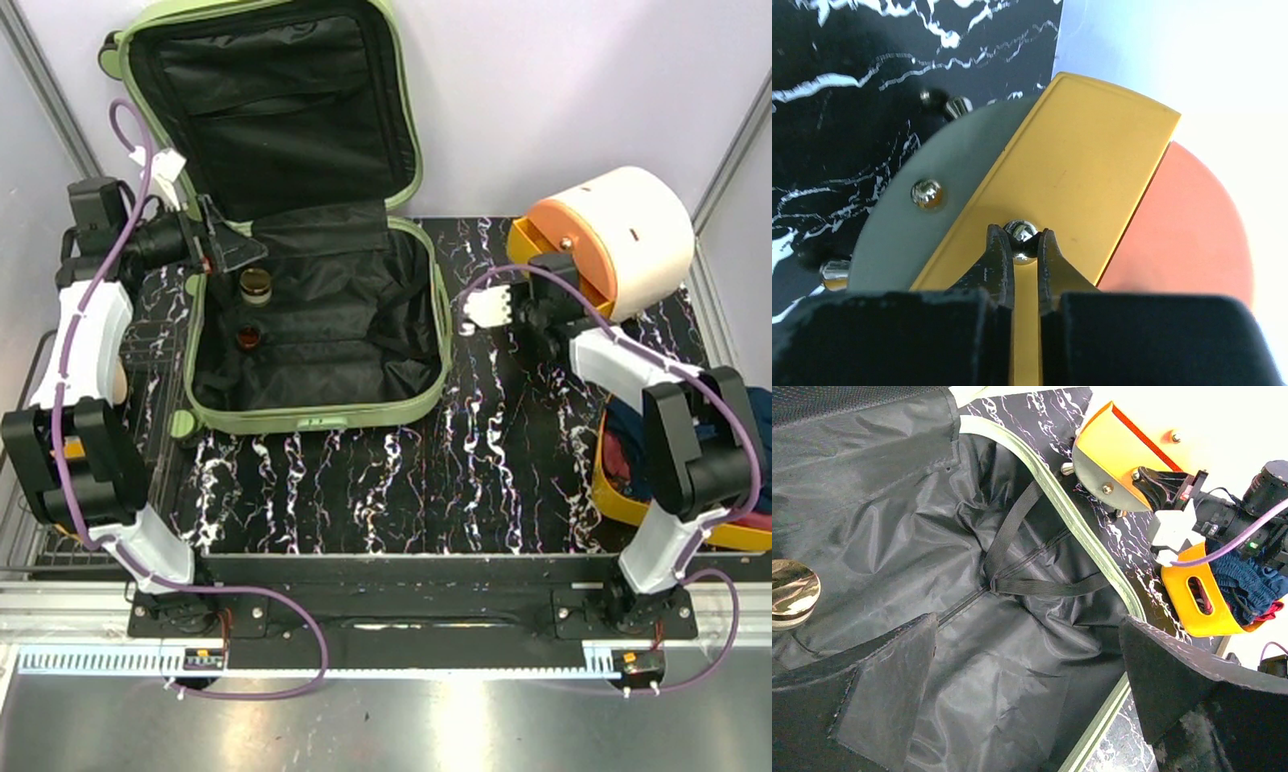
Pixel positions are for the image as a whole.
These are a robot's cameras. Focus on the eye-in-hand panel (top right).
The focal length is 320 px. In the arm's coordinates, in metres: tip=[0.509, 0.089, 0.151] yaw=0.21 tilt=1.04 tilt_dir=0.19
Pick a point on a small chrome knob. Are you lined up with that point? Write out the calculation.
Small chrome knob: at (1021, 233)
Going straight down, the gripper lands at: (837, 141)
Error right in the image ~ -0.002 m
Error up in the image ~ 0.005 m, ignoring height (the point only appears below the landing spot because of the viewpoint)
Image right, in the arm's axes = (cos(yaw), sin(yaw)) = (cos(0.21), sin(0.21)) = (0.978, 0.208)
Image up, in the arm's axes = (-sin(yaw), cos(yaw)) = (-0.208, 0.978)
Move = error right * image right + error up * image up = -0.002 * (0.978, 0.208) + 0.005 * (-0.208, 0.978) = (-0.003, 0.004) m
Target = tip + move = (0.509, 0.089) + (-0.003, 0.004) = (0.506, 0.093) m
Length of the move = sqrt((-0.003)**2 + 0.004**2) = 0.005 m
Lined up (within 0.02 m)? 0.005 < 0.02, so yes
